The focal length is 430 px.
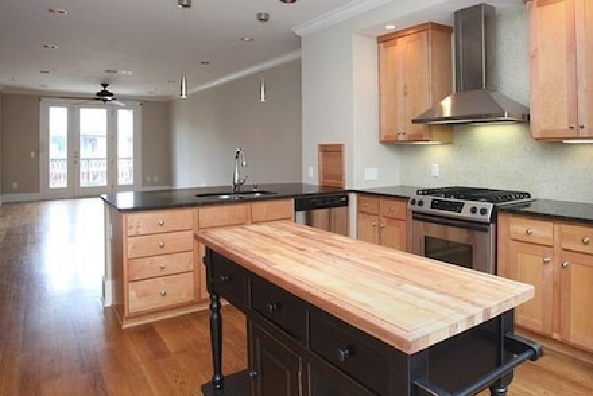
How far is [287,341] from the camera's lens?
152 centimetres

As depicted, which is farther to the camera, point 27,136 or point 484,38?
point 27,136

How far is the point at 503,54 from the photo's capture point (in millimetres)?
3401

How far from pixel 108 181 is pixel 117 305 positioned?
29.5ft

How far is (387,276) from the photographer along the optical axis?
4.67 feet

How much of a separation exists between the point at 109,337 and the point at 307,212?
1822 millimetres

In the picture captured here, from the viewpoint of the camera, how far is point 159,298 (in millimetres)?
3429

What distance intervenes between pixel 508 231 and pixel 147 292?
2.61m

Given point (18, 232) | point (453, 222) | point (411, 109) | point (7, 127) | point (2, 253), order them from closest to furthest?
point (453, 222), point (411, 109), point (2, 253), point (18, 232), point (7, 127)

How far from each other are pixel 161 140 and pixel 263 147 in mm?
5870

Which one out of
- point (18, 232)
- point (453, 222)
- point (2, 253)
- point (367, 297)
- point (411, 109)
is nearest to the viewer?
point (367, 297)

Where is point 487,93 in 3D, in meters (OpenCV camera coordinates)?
(1.46, -0.80, 3.17)

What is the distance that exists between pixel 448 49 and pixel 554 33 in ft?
3.86

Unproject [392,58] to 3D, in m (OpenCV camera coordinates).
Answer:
(0.94, -1.36, 4.07)

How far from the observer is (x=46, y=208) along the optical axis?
9.52 metres

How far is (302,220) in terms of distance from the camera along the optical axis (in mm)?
4026

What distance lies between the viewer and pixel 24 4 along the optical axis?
4.04 m

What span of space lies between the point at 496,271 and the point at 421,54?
2017 millimetres

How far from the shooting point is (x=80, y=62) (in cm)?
681

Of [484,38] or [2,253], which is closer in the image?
[484,38]

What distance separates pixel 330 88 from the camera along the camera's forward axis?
174 inches

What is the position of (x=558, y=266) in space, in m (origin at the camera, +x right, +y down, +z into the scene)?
(1.58, 0.41, 2.54)
